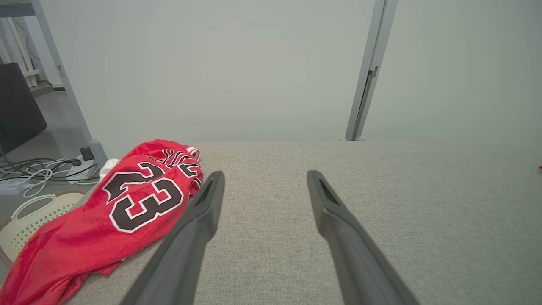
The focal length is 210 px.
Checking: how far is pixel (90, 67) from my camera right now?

63.1 cm

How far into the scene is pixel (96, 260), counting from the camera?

20.6 cm

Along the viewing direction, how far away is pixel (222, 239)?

24.7 cm

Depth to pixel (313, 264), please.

22.3 cm

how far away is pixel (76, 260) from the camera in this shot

20.2 cm

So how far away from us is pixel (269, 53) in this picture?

64.5 cm

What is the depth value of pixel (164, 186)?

26.0 cm

